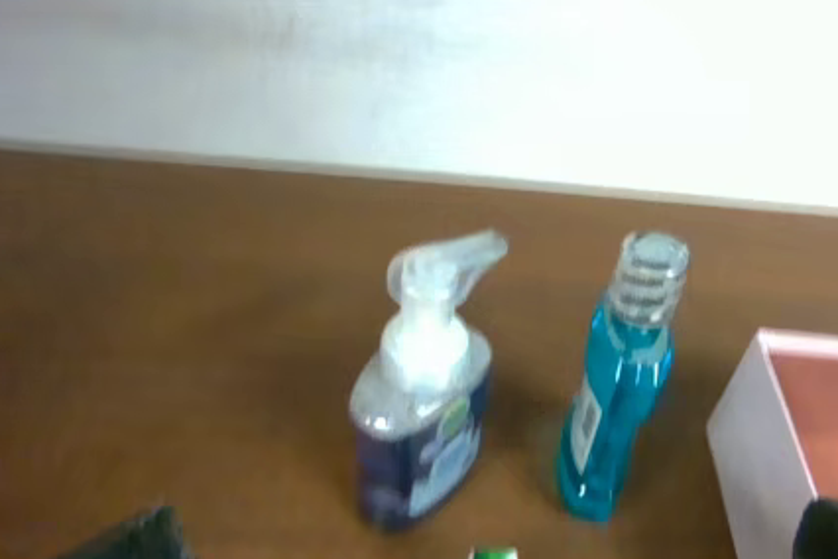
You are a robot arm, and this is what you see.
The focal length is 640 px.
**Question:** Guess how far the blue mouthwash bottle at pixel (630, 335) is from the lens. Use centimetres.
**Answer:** About 29.1 cm

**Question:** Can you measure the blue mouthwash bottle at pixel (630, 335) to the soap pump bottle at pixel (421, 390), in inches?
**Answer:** About 3.9 in

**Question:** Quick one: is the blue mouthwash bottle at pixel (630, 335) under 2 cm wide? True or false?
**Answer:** False

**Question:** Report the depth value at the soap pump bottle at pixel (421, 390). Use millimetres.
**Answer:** About 292 mm

